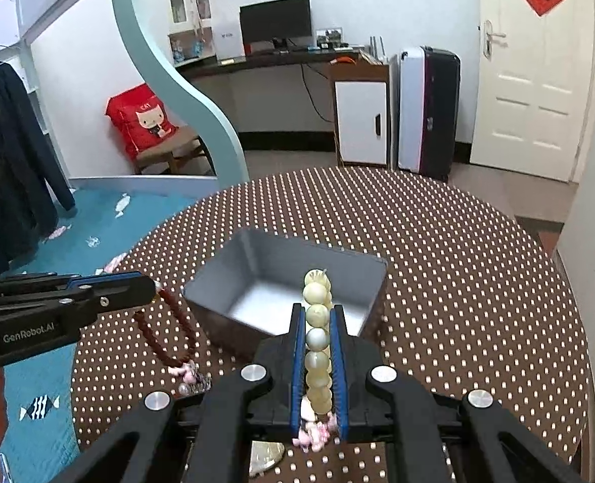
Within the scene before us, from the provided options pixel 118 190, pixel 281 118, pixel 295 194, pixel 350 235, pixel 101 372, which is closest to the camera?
pixel 101 372

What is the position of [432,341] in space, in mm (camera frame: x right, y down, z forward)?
(117, 88, 245)

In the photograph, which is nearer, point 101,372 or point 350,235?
point 101,372

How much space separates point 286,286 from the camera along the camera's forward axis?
31.9 cm

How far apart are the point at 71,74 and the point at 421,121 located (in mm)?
1958

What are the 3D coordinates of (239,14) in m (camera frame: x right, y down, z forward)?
(-0.448, -1.637, 1.795)

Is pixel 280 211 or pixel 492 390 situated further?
pixel 280 211

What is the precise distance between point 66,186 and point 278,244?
1303 millimetres

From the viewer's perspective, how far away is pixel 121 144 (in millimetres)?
1660

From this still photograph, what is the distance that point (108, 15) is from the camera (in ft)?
3.970

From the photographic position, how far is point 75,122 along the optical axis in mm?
1294

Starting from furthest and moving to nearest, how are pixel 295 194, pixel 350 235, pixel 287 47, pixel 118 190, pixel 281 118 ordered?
pixel 281 118 → pixel 287 47 → pixel 118 190 → pixel 295 194 → pixel 350 235

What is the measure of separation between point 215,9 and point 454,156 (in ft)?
6.842

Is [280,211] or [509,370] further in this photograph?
[280,211]

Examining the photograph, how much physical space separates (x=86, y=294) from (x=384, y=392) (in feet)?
0.491

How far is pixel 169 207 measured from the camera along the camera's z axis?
39.83 inches

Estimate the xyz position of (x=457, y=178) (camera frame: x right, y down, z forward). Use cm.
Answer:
(103.2, -40.7, 180.1)

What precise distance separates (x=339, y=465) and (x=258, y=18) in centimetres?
232.0

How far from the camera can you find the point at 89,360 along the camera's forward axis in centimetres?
26.6

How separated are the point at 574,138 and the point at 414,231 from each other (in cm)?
215.4

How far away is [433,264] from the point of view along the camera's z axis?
31.4 cm

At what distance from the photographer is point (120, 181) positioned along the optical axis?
115.7cm

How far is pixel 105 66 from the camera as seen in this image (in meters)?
1.356
